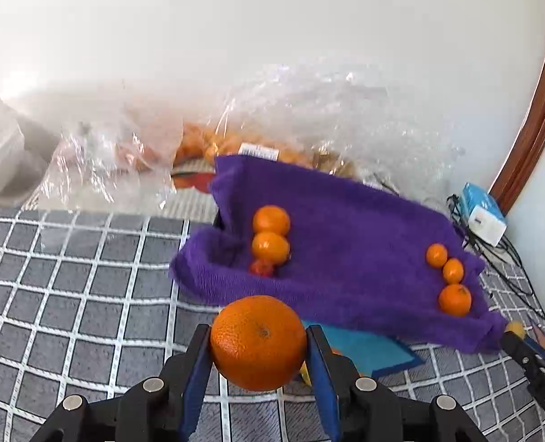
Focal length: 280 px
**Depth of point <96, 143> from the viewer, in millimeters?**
Approximately 286mm

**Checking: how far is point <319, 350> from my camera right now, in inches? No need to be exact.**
Approximately 4in

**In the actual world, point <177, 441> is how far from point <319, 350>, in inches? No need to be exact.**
Approximately 2in

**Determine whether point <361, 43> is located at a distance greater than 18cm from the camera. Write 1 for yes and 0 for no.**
1

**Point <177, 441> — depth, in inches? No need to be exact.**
Approximately 2in

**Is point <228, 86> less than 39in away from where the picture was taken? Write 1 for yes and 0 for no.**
1

